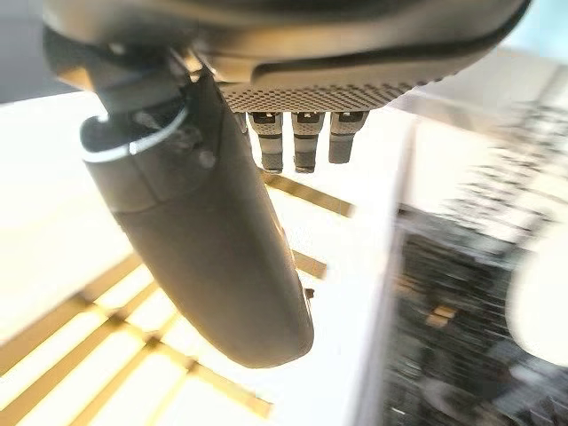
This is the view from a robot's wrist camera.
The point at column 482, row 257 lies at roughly 0.622 m from the camera.
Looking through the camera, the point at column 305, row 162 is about 0.190 m away.
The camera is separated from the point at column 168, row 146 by 0.051 m.
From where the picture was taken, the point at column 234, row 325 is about 0.077 m away.
